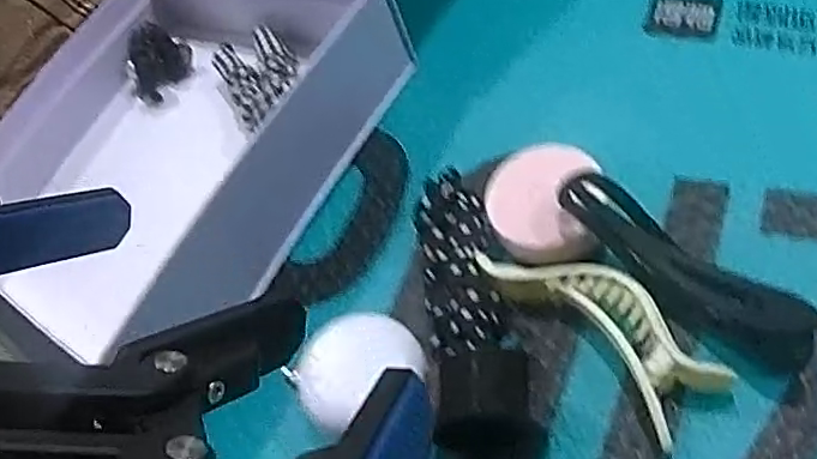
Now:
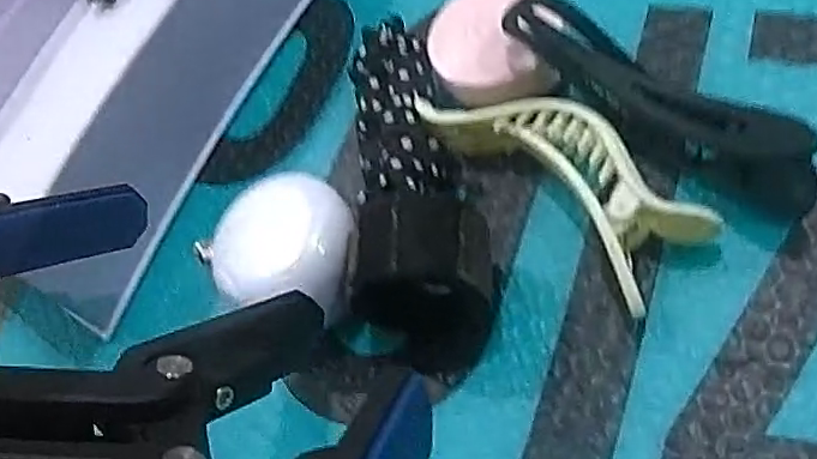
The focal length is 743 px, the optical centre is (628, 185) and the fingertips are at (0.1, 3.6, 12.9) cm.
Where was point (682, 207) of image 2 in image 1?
[704, 365]
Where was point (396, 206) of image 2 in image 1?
[475, 359]
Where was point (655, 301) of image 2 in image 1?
[679, 438]
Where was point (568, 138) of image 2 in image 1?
[610, 299]
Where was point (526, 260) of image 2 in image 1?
[570, 398]
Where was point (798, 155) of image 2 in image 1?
[802, 331]
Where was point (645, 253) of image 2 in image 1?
[671, 397]
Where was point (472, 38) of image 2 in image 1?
[527, 205]
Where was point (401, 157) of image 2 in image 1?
[468, 307]
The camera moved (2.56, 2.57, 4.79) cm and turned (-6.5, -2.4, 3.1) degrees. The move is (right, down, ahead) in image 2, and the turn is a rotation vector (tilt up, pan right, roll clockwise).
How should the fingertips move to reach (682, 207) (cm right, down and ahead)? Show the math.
In image 1: (704, 365)
Lens distortion: too large to triangulate
Depth ≈ 20.8 cm
Right of the camera = (x - centre x) × depth / focal length = (682 - 628) × 20.8 / 743 = 1.5 cm
Down from the camera = (y - centre y) × depth / focal length = (207 - 185) × 20.8 / 743 = 0.6 cm
Offset = (right, down, depth) - fingertips = (1.5, 0.6, 20.8) - (0.1, 3.6, 12.9) = (1.4, -3.0, 7.9) cm
Between the fingers? no
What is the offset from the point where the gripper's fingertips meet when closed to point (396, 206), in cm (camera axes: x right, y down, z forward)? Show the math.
In image 1: (475, 359)
Lens distortion: small
With the camera's turn undone = (475, 359) rotated by (6.5, 2.4, -3.1) degrees = (517, 278)
Shift in x = 517 - 396 = 121 px
Pixels from centre = 517 - 628 = -111 px
Depth = (focal length × move right - pixels from centre × move ahead) / shift = (743 × 2.56 - (-111) × 4.79) / 121 = (1902.08 - (-531.69)) / 121 = 2433.77 / 121 = 20.1 cm
Right of the camera ≈ -6.5 cm
Down from the camera ≈ 0.6 cm
Offset = (right, down, depth) - fingertips = (-6.5, 0.6, 20.1) - (0.1, 3.6, 12.9) = (-6.6, -3.0, 7.2) cm
Between the fingers? no
